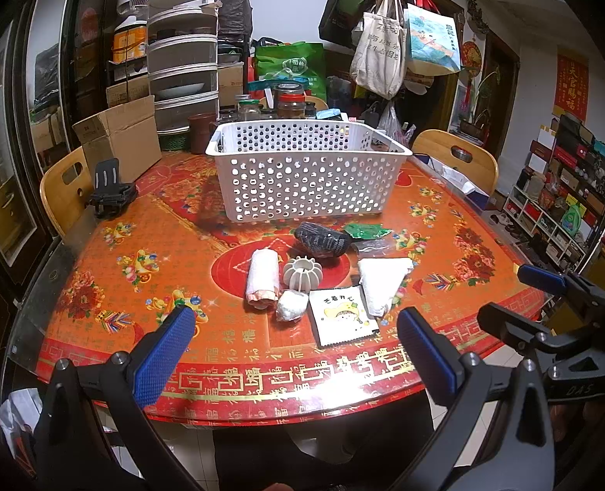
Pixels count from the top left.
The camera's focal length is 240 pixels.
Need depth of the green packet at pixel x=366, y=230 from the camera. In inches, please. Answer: 13.4 in
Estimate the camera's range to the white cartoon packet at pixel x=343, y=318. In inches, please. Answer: 9.3 in
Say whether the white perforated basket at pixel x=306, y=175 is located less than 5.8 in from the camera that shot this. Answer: no
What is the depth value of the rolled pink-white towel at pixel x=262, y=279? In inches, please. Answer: 9.8 in
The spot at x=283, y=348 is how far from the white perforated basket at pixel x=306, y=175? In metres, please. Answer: 0.216 m
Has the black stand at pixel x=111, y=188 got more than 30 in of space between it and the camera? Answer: no
